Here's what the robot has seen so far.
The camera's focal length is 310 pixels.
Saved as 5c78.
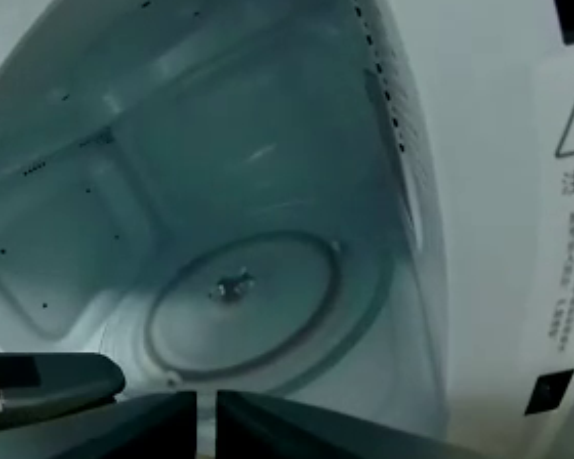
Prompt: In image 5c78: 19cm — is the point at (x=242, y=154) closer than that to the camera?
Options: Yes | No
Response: No

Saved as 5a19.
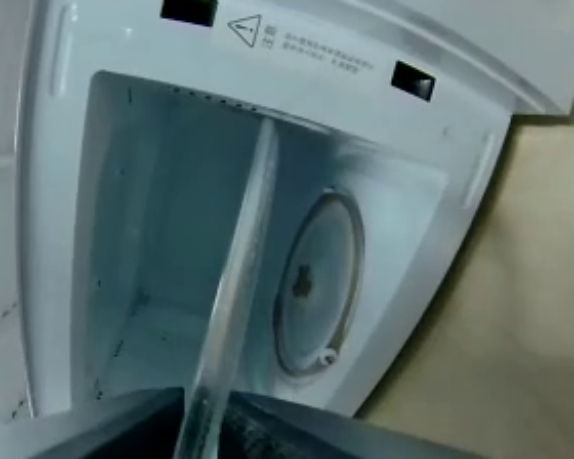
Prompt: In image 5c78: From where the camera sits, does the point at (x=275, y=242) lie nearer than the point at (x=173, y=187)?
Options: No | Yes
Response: Yes

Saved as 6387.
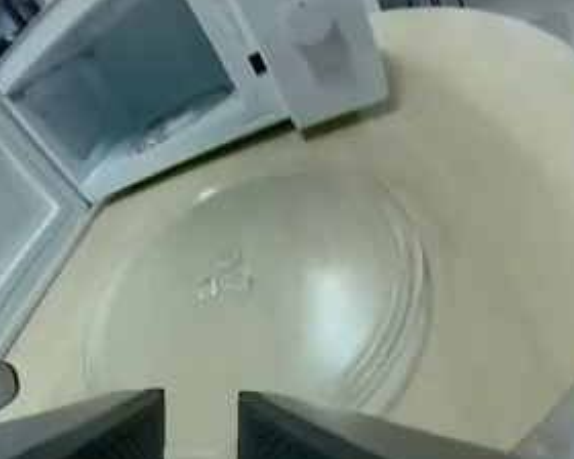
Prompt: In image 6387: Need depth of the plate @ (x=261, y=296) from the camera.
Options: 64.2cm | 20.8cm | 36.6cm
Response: 20.8cm

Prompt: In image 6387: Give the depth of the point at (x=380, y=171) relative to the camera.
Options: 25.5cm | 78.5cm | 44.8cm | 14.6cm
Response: 25.5cm

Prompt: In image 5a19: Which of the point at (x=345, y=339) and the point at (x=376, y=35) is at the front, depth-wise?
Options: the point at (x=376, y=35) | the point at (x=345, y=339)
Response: the point at (x=376, y=35)

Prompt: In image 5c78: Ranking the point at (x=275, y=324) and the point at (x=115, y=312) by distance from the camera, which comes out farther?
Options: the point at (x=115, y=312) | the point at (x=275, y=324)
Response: the point at (x=115, y=312)

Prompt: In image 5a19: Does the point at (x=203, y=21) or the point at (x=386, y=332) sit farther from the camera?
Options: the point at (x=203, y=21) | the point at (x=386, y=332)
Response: the point at (x=386, y=332)

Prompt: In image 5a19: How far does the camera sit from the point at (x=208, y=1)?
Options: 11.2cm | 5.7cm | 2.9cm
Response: 11.2cm

